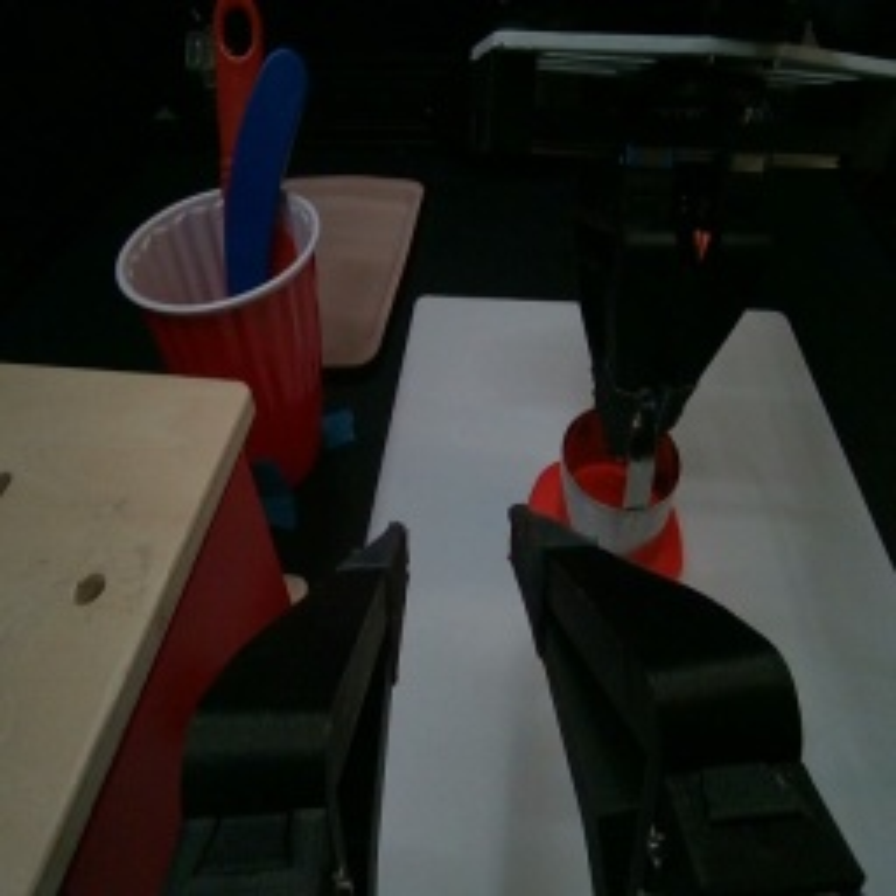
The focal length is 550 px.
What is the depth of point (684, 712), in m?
0.071
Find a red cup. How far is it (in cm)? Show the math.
Pixel: (267, 337)
Endpoints: (154, 339), (318, 334)
Span in the image = sqrt((318 - 154)^2 + (339 - 334)^2) = 164 px
True span: about 7.6 cm
Depth = focal length * true span / span in the image = 550 * 7.6 / 164 = 25.5 cm
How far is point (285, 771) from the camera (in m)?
0.069
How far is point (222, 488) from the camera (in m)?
0.187
